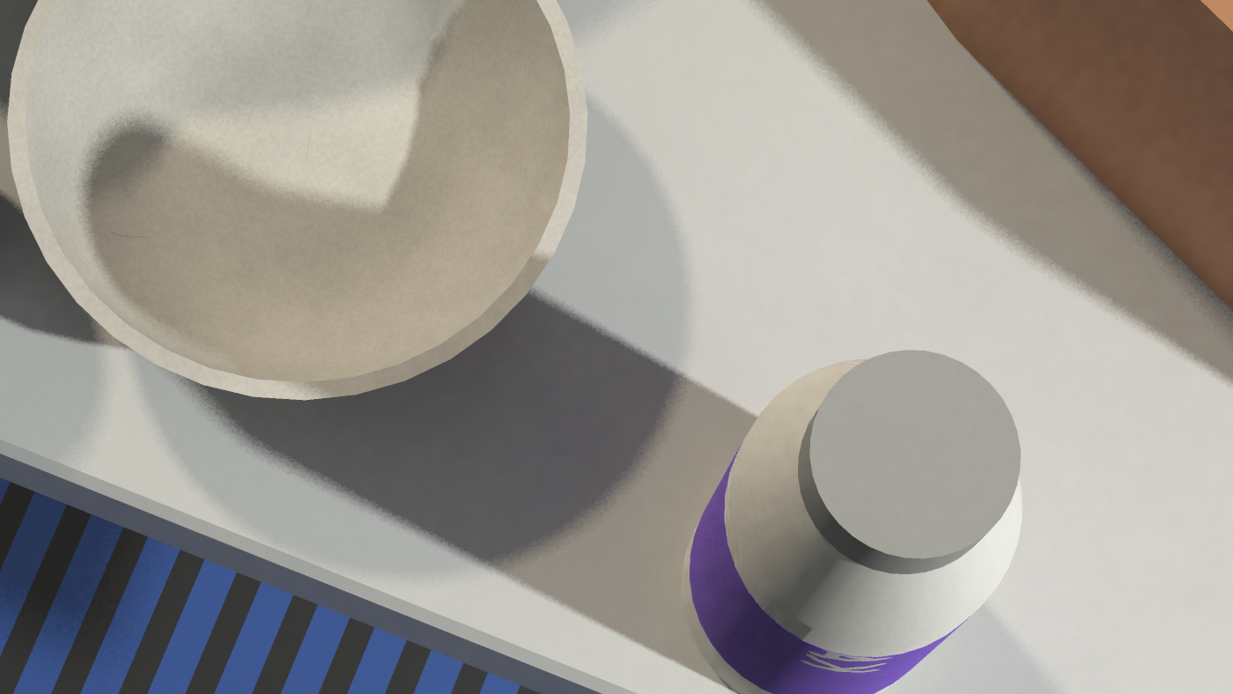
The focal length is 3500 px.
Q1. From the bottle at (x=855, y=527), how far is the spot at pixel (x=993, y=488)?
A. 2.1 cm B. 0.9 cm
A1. A

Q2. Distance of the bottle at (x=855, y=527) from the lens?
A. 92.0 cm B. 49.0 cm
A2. B

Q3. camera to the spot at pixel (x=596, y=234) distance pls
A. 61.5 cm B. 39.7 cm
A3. A

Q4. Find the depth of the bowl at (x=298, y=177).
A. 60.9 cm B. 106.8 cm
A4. A

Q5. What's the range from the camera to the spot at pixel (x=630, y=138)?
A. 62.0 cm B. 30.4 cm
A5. A

